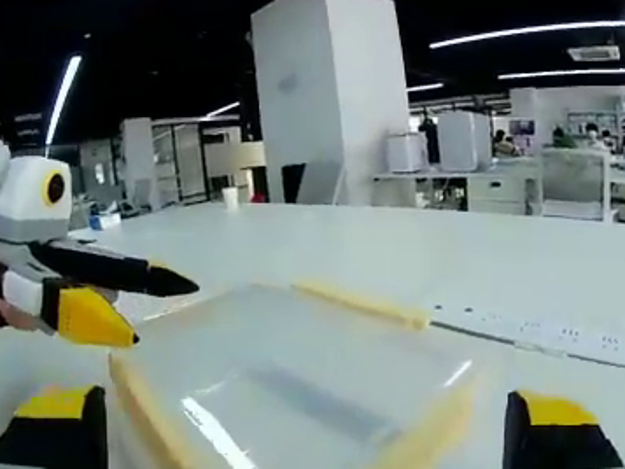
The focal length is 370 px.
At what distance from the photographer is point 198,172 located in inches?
266.31

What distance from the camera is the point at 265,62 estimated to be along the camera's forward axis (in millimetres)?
3296

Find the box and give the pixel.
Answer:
(293, 413)

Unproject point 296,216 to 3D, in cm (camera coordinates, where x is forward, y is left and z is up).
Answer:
(114.9, 4.9, 5.7)

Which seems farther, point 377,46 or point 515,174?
point 377,46

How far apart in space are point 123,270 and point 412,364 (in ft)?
0.719

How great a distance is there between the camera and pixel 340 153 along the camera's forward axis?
2932mm

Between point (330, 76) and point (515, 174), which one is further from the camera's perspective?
point (330, 76)

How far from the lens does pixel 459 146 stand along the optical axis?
2.298 meters

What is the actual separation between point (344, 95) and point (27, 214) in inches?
115.99

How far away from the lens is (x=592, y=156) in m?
1.509

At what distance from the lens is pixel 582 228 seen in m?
0.630

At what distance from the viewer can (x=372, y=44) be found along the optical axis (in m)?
3.091

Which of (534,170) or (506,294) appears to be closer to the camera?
(506,294)

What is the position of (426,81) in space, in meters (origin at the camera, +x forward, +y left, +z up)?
(5.770, -1.968, 2.640)

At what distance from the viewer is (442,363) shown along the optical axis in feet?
0.519

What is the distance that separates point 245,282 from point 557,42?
6.714 m

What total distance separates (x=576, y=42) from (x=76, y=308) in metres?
7.137
